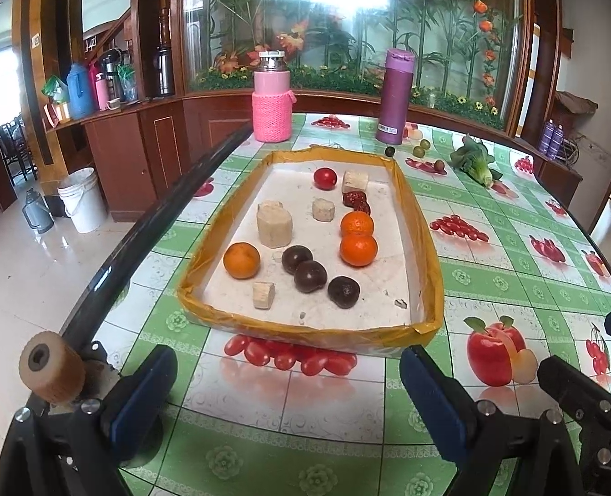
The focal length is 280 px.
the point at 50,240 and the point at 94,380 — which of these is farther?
the point at 50,240

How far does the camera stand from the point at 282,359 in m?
0.187

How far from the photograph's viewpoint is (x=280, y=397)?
16.4cm

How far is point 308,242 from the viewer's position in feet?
0.947

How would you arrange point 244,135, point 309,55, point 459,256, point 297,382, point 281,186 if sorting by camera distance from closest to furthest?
1. point 297,382
2. point 459,256
3. point 281,186
4. point 244,135
5. point 309,55

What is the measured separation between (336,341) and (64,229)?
223.3 cm

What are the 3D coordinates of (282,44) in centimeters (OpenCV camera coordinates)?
(-9.0, -97.0, 106.5)

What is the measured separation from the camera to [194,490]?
10.8 cm

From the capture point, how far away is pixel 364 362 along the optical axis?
188 millimetres

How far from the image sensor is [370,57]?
44.37 inches

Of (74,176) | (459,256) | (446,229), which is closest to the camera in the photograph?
(459,256)

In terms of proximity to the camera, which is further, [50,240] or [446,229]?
[50,240]

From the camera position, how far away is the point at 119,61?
3.594 ft

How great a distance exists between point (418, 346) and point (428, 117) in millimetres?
1399

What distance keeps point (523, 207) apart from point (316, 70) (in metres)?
1.170

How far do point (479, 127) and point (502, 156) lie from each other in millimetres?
761

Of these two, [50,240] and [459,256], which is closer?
[459,256]

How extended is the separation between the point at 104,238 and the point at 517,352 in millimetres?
1916

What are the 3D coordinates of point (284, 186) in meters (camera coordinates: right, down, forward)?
(-0.029, -0.085, 0.377)

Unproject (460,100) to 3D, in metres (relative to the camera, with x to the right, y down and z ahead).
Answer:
(0.837, -0.797, 1.177)

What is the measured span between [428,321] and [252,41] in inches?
56.50

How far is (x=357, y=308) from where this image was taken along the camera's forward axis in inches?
8.78

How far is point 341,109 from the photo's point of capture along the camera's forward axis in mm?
1220
